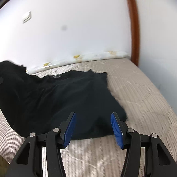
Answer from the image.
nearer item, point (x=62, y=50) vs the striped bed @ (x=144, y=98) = The striped bed @ (x=144, y=98)
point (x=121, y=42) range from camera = 53.6 centimeters
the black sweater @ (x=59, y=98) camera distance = 27.5 centimeters
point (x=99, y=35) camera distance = 50.9 centimeters
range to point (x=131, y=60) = 59.1 centimeters
